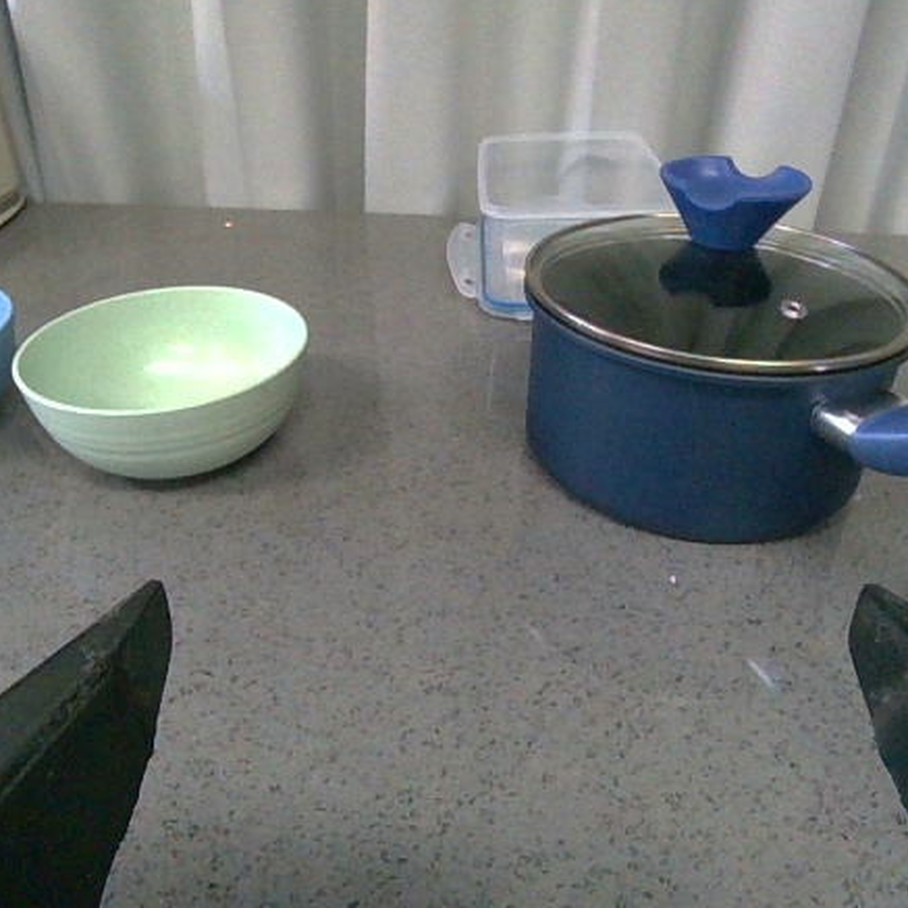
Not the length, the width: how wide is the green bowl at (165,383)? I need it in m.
about 0.122 m

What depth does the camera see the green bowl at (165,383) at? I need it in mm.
about 430 mm

